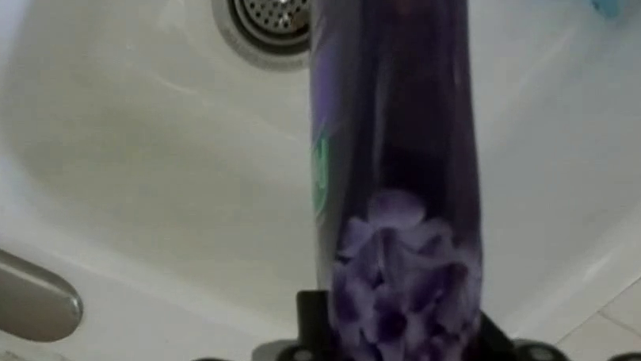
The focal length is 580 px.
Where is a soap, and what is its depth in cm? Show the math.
Pixel: (395, 165)
Opposite edges: (315, 215), (479, 207)
Apparent span = √((479 − 315)² + (215 − 207)²) = 164 px
True span ≈ 3.8 cm
Distance = focal length × true span / apparent span = 580 × 3.8 / 164 = 13.4 cm
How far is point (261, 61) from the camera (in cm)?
49.4
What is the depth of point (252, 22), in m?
0.48
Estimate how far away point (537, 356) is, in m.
0.13
